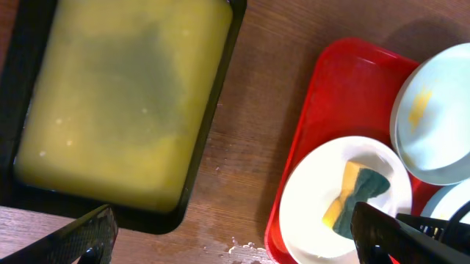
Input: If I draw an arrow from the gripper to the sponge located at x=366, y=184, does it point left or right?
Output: right
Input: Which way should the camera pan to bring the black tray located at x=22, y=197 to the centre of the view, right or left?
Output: left
